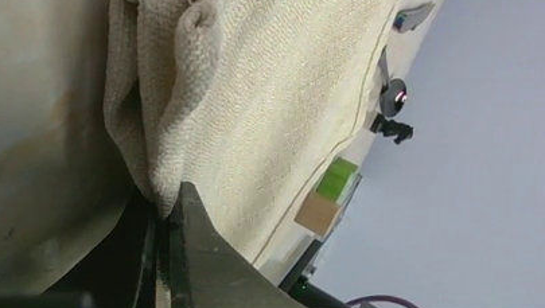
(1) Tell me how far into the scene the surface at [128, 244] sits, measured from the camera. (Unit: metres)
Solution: About 0.099 metres from the camera.
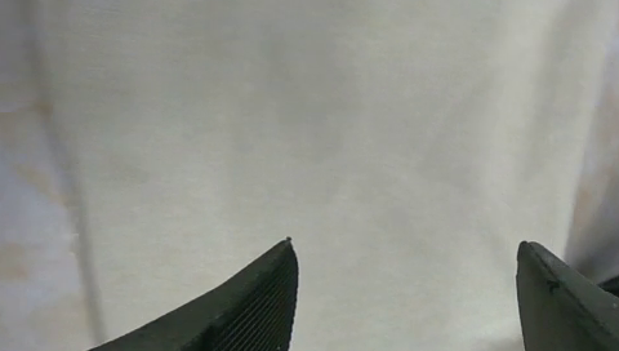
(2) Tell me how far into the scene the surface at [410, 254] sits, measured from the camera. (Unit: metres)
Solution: About 0.283 metres from the camera.
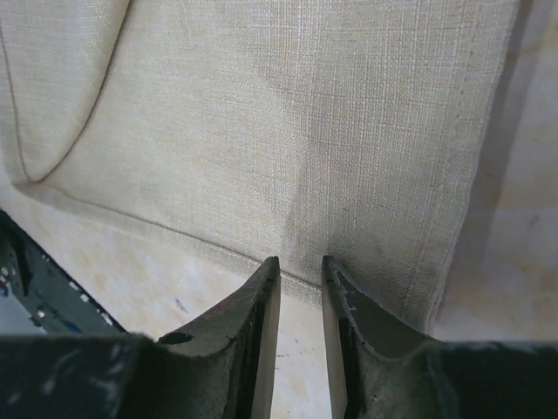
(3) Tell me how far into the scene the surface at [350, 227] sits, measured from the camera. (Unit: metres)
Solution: About 0.139 metres from the camera.
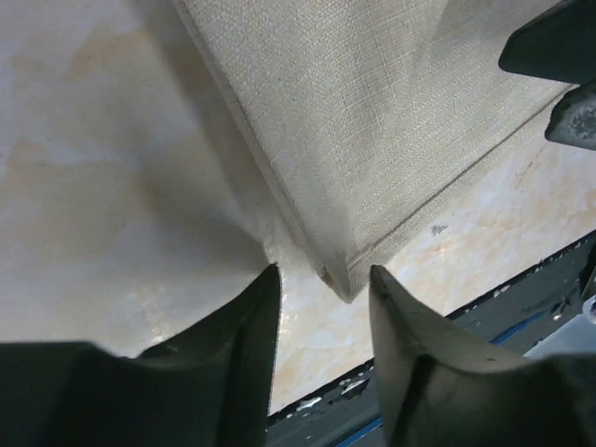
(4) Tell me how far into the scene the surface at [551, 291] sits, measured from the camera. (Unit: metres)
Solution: About 0.327 metres from the camera.
